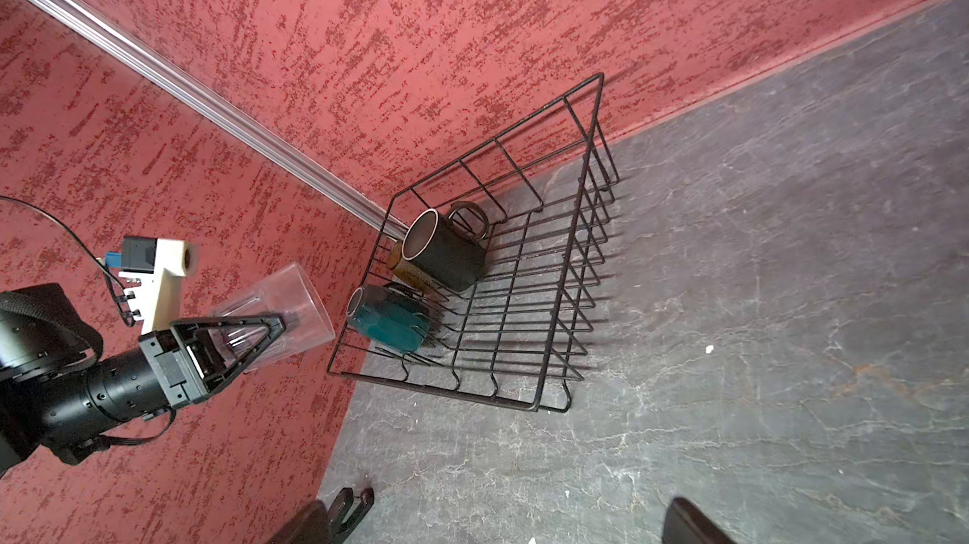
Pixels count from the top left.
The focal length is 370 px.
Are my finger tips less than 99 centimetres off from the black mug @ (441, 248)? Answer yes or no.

Yes.

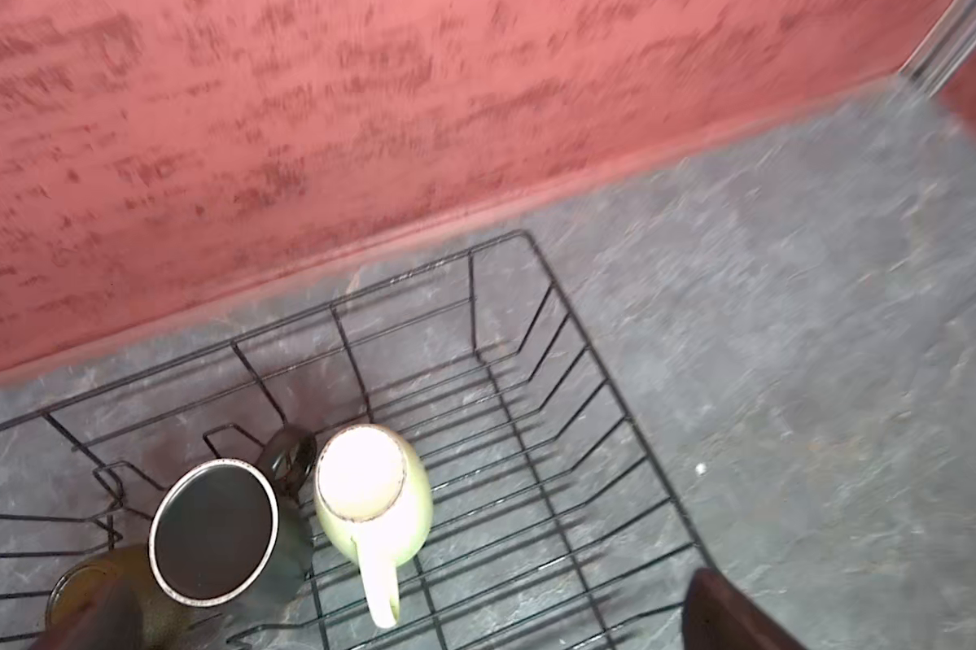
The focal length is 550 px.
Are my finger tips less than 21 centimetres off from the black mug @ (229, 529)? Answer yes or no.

No.

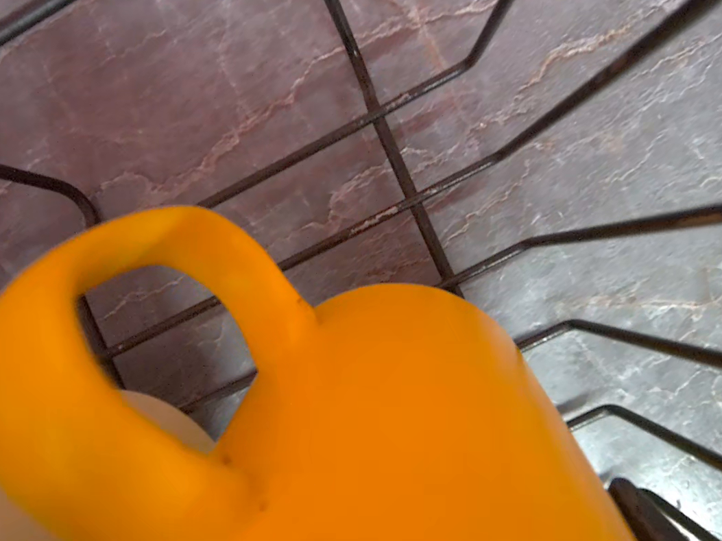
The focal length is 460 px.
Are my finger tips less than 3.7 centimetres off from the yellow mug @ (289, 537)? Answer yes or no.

No.

